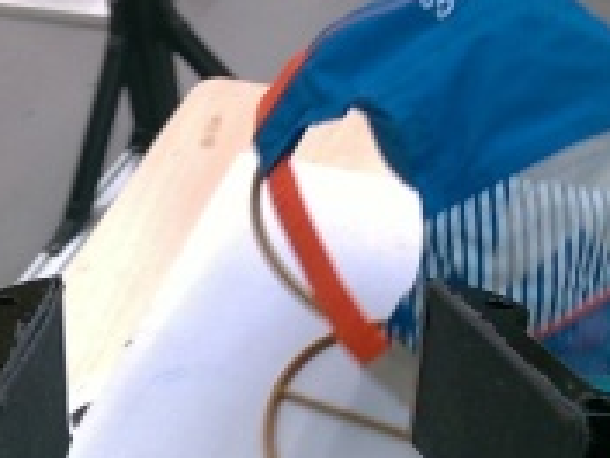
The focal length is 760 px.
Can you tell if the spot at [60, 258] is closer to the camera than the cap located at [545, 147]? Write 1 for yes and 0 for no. 0
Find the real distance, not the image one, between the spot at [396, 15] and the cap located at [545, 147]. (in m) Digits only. 0.065
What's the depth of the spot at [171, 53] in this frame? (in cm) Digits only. 144.0
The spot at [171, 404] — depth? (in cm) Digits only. 43.4
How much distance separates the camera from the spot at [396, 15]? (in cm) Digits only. 25.5
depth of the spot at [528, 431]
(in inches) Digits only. 3.3
